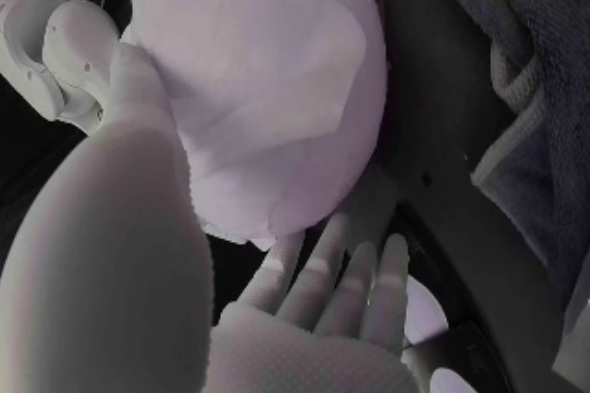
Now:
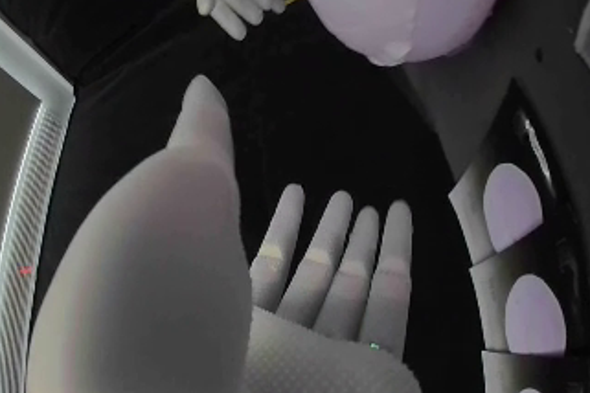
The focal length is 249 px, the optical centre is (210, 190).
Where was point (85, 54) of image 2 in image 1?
[4, 173]
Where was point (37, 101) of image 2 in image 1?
out of view
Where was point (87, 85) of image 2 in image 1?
[8, 205]
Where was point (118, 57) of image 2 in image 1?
[36, 176]
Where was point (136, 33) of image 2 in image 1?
[53, 150]
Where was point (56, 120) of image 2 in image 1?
out of view
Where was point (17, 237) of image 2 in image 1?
out of view
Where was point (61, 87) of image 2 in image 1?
out of view
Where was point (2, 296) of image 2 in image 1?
out of view
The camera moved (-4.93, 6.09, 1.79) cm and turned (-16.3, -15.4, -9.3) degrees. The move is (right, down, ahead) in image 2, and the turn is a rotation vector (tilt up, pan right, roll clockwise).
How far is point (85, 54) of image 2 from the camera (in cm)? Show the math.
Same point in image 1: (4, 173)
Lens distortion: too large to triangulate
Depth: about 138.0 cm
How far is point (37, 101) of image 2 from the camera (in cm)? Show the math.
Same point in image 1: out of view, so can't triangulate
Depth: about 130.6 cm
